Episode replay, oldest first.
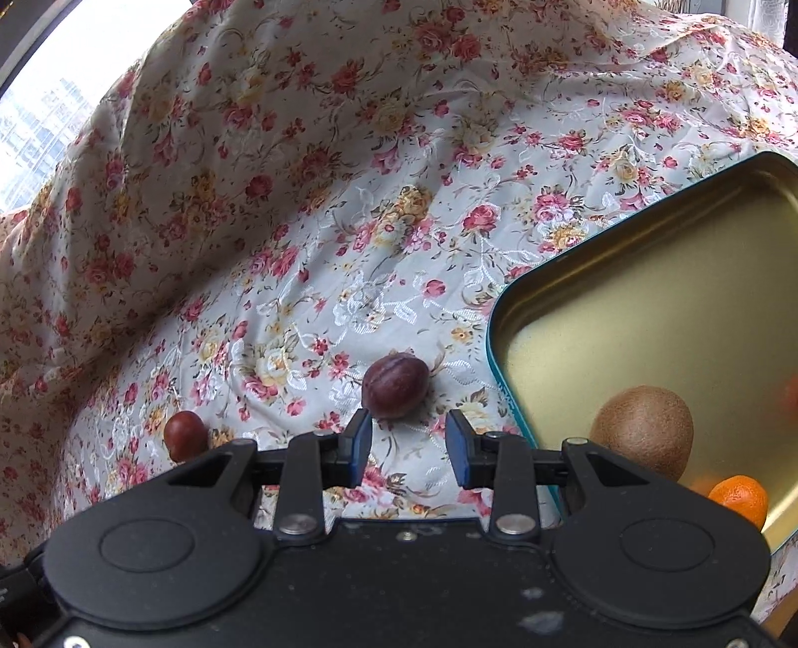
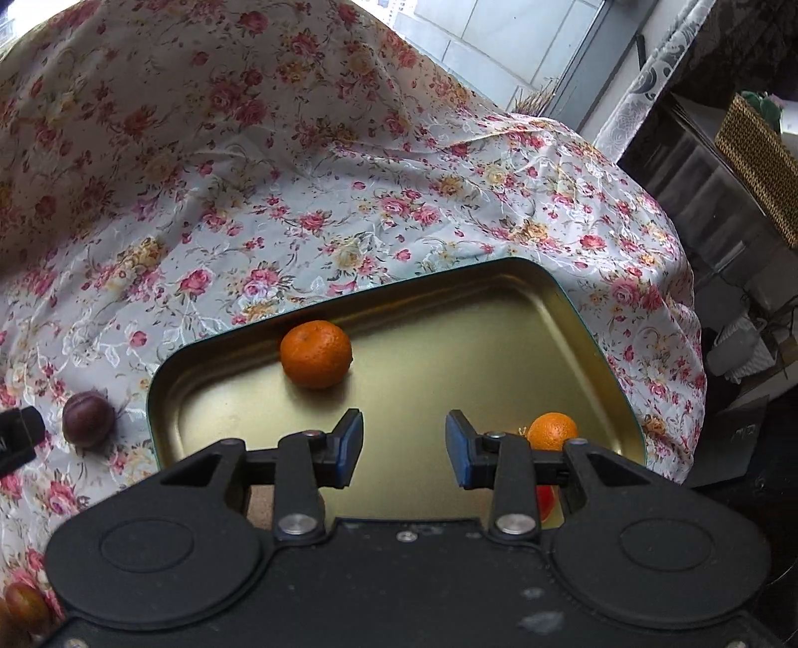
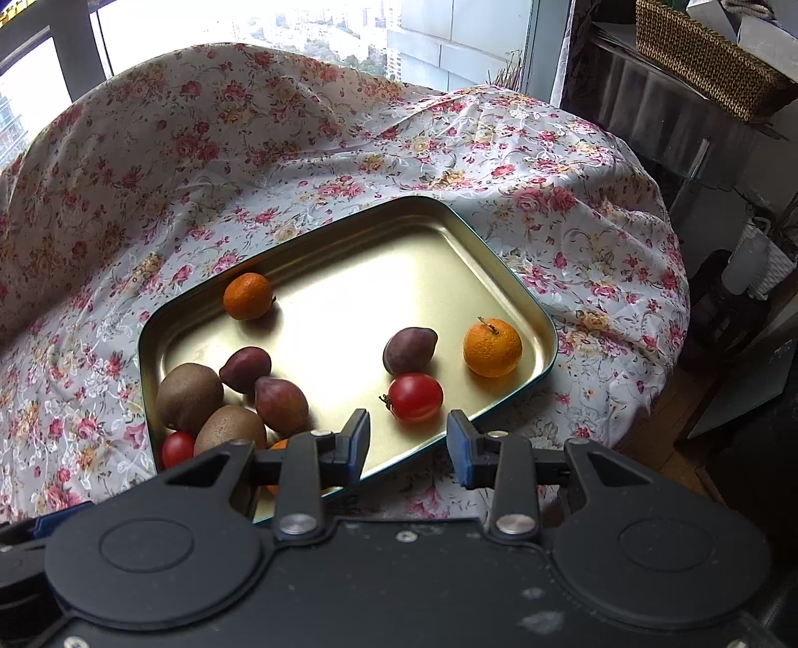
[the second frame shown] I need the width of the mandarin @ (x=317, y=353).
The mandarin @ (x=317, y=353) measures 42mm across.
